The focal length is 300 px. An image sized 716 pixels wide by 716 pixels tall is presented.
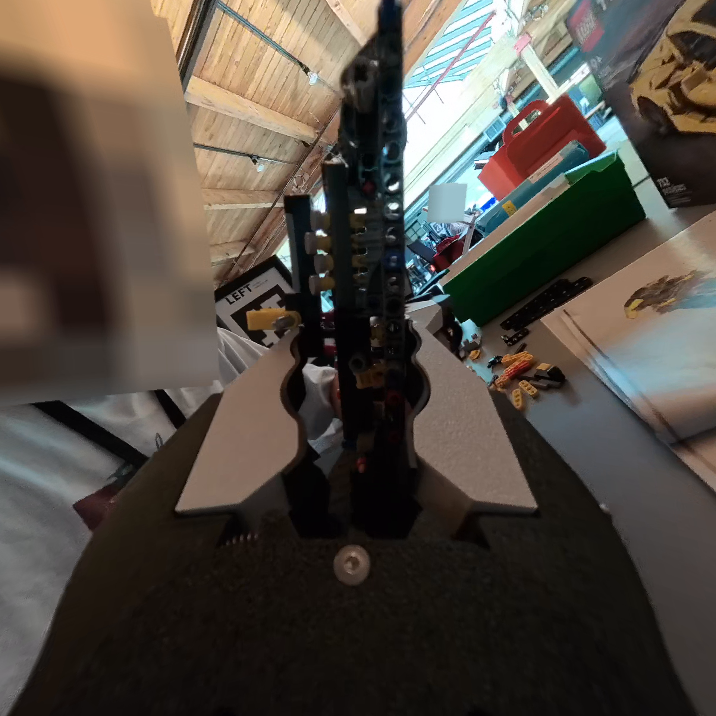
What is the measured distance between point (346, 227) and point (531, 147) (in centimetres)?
140.7

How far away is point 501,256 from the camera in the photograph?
475 millimetres

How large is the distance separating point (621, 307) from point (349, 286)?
0.310 metres

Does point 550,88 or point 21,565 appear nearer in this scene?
point 21,565

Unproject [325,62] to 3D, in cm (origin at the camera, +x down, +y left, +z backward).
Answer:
(-373.6, 41.3, -380.2)

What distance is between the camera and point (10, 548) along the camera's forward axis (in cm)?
22.5

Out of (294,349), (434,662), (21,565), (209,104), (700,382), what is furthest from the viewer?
(209,104)

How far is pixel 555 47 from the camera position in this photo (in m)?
4.636

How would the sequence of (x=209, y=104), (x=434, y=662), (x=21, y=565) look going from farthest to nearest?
(x=209, y=104), (x=21, y=565), (x=434, y=662)

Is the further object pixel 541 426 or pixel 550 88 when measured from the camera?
pixel 550 88

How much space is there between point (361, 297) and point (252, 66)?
4411 millimetres

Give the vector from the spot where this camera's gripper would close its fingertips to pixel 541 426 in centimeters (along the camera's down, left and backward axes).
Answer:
(7.0, -14.9, -9.0)

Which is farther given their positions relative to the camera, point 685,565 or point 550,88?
point 550,88

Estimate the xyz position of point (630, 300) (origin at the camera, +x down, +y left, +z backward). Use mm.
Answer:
(-55, -262, -289)

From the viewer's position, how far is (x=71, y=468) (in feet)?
0.897

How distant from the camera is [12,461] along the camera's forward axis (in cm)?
24.9

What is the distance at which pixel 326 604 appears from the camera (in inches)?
1.78

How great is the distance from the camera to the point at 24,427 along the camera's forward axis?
0.262m

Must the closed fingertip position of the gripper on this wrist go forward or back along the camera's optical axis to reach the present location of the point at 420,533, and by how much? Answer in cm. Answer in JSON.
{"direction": "back", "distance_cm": 9.5}

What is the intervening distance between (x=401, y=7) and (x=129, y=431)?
1.285 ft

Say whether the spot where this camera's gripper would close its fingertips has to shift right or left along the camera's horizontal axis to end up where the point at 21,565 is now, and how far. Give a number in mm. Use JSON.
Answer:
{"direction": "left", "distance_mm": 252}

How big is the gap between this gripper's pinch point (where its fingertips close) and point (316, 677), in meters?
0.127

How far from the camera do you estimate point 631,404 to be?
0.597ft

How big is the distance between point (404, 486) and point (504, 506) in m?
0.063

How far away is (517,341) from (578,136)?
1194 mm

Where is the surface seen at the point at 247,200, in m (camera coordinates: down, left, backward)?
(-2.427, 1.709, -4.628)

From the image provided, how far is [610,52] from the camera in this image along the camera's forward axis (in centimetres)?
31.6
